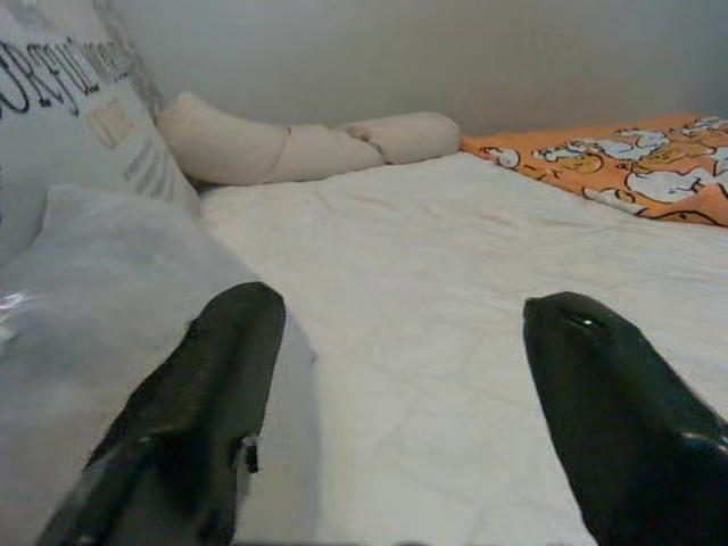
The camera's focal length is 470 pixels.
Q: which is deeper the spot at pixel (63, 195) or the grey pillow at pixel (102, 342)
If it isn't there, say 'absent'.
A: The spot at pixel (63, 195).
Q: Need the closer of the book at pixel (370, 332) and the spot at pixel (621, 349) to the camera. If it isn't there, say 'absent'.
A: absent
